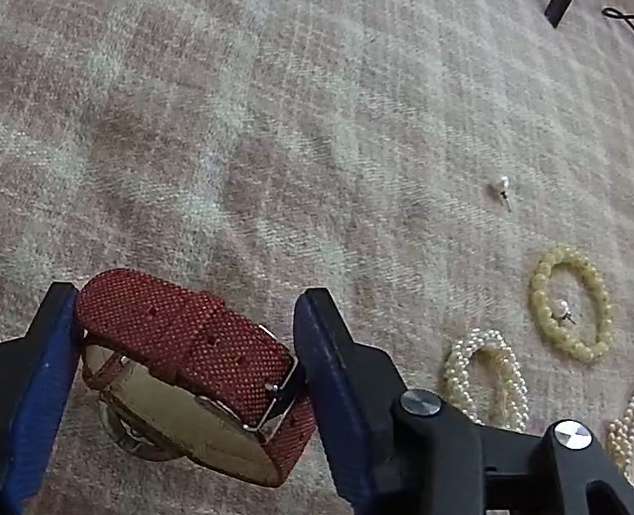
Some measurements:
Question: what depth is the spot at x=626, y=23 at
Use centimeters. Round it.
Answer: roughly 44 cm

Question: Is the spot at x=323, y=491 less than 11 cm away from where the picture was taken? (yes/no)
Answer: no

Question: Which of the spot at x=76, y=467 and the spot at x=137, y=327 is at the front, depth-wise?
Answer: the spot at x=137, y=327

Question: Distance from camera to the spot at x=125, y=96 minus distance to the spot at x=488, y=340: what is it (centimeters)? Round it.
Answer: roughly -4 cm

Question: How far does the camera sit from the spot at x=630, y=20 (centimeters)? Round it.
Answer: roughly 45 cm

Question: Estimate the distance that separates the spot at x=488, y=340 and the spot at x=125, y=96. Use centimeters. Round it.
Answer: roughly 17 cm

